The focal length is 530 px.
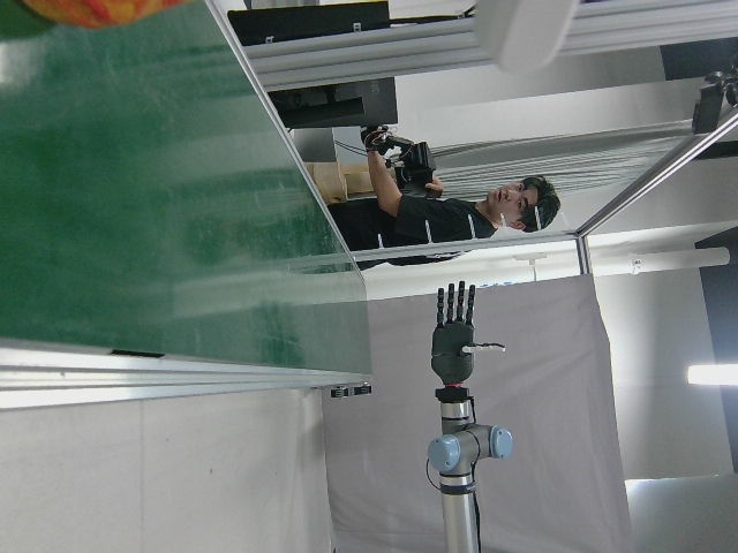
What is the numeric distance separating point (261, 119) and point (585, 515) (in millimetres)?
1613

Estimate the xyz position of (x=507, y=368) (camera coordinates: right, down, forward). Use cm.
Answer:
(44.3, 29.6, 171.7)

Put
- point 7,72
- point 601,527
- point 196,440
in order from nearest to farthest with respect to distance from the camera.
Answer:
point 7,72 → point 196,440 → point 601,527

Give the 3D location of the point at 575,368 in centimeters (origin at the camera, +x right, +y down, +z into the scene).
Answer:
(65.6, 29.3, 169.9)

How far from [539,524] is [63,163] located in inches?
68.97

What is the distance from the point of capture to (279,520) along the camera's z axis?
114.3cm

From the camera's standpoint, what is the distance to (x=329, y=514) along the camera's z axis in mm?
1693

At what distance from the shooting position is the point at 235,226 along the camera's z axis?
0.382 metres

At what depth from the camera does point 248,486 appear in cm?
96.5

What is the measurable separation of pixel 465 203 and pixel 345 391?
0.927m

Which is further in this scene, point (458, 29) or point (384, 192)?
point (384, 192)

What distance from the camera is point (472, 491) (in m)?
1.226

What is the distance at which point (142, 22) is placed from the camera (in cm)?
26.2

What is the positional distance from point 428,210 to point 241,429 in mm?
1180

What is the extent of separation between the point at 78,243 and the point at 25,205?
0.091 feet

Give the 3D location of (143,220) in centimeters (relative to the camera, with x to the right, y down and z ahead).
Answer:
(-10.4, -2.6, 24.3)

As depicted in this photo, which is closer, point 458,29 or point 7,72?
point 7,72

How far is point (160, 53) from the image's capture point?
0.279 m

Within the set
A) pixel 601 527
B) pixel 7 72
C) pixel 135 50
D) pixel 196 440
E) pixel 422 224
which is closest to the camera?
pixel 7 72

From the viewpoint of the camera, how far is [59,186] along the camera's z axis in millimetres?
185

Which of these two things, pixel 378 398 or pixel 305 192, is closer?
pixel 305 192

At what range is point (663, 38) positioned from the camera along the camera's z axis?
0.648 meters

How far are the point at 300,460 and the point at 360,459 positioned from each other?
38.3 centimetres
